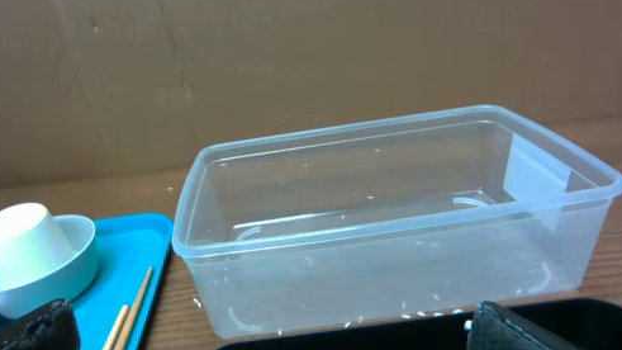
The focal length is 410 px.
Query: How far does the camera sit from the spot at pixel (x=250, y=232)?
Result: 45.1cm.
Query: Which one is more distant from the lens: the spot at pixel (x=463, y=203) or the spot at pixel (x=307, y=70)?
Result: The spot at pixel (x=307, y=70).
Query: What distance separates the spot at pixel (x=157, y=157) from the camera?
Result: 63.1cm.
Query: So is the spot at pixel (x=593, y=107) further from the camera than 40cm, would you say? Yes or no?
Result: Yes.
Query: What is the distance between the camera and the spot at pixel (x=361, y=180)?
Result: 45.6cm.
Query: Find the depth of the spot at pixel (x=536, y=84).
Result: 60.7cm.
